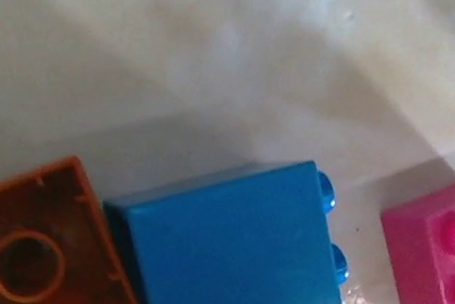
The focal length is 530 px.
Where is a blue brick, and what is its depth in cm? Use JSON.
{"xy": [223, 258], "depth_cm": 9.8}
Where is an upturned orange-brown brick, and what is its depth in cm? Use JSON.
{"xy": [15, 268], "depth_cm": 10.4}
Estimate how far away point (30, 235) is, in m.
0.097
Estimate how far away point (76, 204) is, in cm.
10.3
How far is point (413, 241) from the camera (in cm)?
13.8
